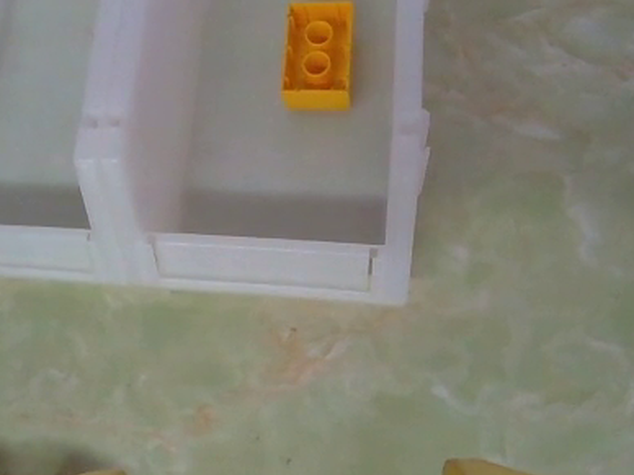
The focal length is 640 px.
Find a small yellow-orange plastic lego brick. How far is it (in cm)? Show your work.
Pixel: (321, 28)
Edge pixels: (315, 108), (319, 2)
Span in pixels = sqrt((319 - 315)**2 + (108 - 2)**2) = 106 px
True span ~ 5.2 cm
Distance = focal length * true span / span in pixels = 640 * 5.2 / 106 = 31.4 cm
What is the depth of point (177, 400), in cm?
29.6
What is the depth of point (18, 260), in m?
0.287
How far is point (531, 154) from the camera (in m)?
0.295
